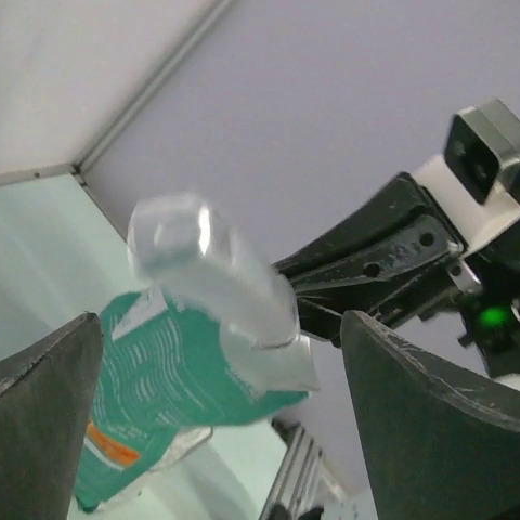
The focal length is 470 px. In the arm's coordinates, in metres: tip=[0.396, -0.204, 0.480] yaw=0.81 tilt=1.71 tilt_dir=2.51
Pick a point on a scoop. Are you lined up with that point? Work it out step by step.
Scoop: pixel (209, 267)
Spot straight below the gripper: left of the image
Error right in the image ≈ -0.016 m, after correcting for the viewing angle (in raw pixels, the point is right of the landing spot)
Error up in the image ≈ 0.000 m
Image right, in the arm's axes = (cos(yaw), sin(yaw)) = (cos(0.81), sin(0.81)) = (0.689, 0.724)
Image up, in the arm's axes = (-sin(yaw), cos(yaw)) = (-0.724, 0.689)
Move = error right * image right + error up * image up = -0.016 * (0.689, 0.724) + 0.000 * (-0.724, 0.689) = (-0.011, -0.012) m
New position = tip + move = (0.396, -0.204) + (-0.011, -0.012) = (0.385, -0.216) m
Distance to move = sqrt((-0.011)^2 + (-0.012)^2) = 0.016 m
Lined up (within 0.02 m)? 0.016 < 0.02, so yes
